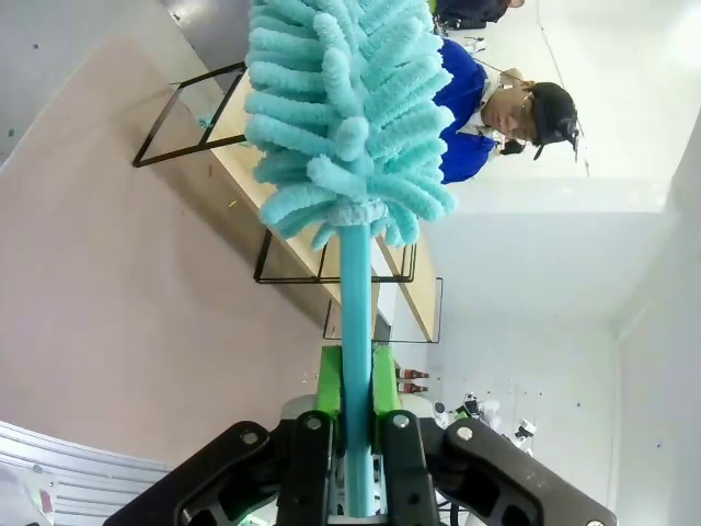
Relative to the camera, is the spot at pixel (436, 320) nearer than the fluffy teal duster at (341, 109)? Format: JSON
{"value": false}
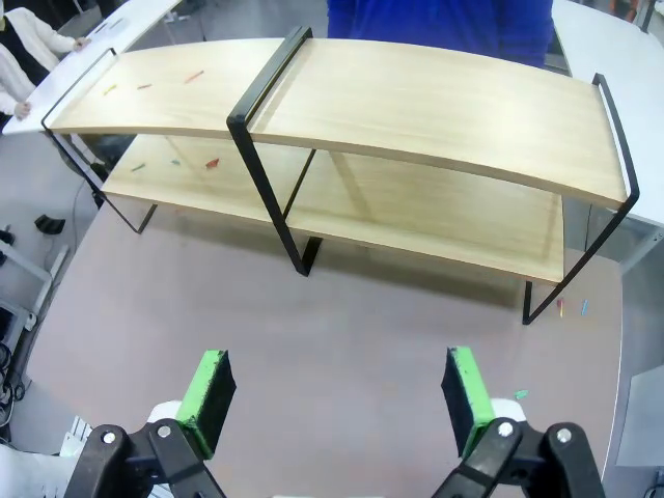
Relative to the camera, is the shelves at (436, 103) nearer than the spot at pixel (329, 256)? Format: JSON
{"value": true}
